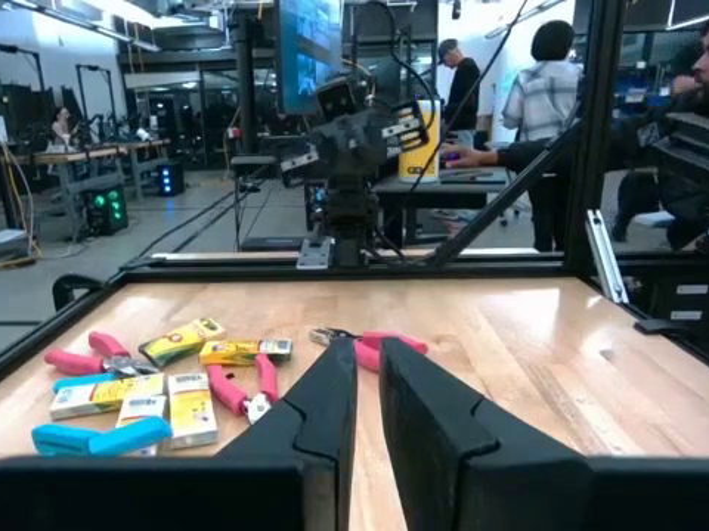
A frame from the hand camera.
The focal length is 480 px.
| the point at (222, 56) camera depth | 5.26 meters |
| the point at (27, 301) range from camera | 2.95 meters |
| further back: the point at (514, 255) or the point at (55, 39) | the point at (55, 39) |
